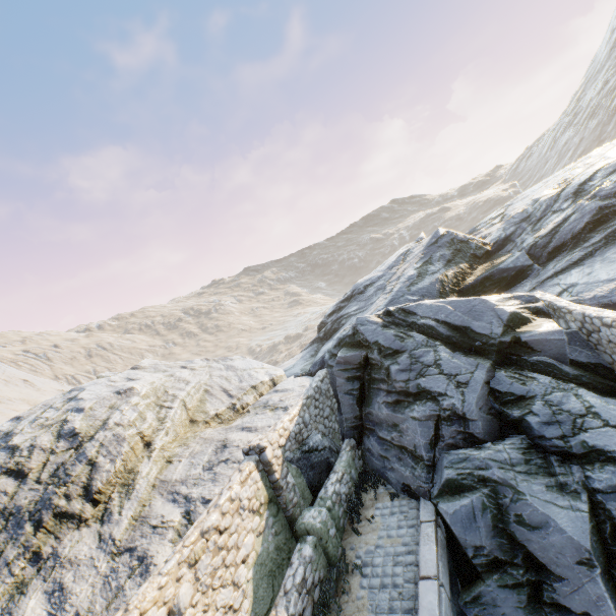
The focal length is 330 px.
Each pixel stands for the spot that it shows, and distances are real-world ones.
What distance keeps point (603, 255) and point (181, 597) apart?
1623cm

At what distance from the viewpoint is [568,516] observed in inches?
250

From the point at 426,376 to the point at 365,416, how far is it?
3.15 metres

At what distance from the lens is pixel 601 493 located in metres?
6.52

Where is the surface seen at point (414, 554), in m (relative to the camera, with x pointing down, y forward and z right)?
(5.44, 7.20, 2.33)

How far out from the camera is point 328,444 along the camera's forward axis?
11.2 meters

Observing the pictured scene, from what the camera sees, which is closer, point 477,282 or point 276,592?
point 276,592

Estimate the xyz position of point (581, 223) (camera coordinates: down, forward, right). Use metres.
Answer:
(-3.48, 13.64, 11.27)

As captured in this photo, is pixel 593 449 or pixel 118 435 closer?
pixel 593 449

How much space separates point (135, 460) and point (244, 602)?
655 cm

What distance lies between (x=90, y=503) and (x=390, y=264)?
664 inches

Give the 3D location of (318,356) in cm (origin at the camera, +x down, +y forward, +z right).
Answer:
(247, 1649, 52)

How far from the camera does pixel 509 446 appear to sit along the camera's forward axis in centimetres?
750

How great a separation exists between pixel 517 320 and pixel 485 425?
349 centimetres

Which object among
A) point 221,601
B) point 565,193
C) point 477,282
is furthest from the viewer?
point 565,193

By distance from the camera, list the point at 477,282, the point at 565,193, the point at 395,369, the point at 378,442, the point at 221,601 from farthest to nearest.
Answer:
the point at 565,193 > the point at 477,282 > the point at 378,442 > the point at 395,369 > the point at 221,601

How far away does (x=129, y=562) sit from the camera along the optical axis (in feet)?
24.5

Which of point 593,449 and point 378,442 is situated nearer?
point 593,449

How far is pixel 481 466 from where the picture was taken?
23.9 ft

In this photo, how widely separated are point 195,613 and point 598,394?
973 centimetres

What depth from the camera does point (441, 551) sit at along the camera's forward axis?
7026 millimetres

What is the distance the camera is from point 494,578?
22.1 ft

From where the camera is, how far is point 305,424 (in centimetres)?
1074
